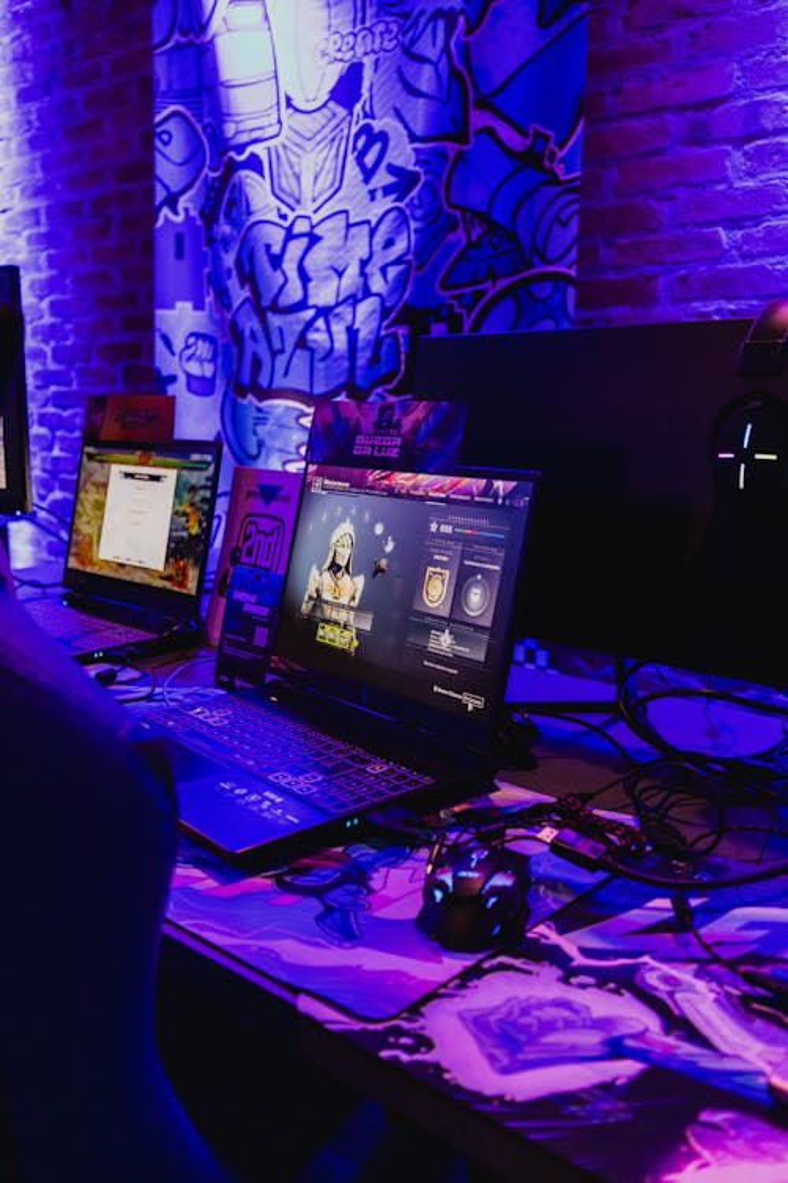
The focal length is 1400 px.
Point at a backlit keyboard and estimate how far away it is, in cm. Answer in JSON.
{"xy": [284, 751], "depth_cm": 139.6}
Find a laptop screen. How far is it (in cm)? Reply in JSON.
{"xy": [408, 584], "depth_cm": 146.2}
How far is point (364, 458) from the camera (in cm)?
156.5
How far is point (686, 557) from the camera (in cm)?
141.3
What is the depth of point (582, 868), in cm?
123.7
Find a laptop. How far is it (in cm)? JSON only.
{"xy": [360, 666], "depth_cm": 150.2}
